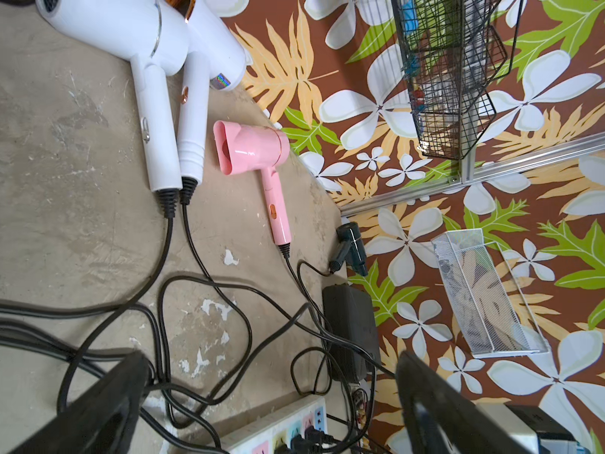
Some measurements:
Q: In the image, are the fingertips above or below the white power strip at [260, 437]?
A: Above.
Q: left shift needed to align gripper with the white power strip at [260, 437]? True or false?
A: true
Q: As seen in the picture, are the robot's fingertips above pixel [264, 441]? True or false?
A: True.
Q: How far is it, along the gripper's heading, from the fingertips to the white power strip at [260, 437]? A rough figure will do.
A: Approx. 4 in.
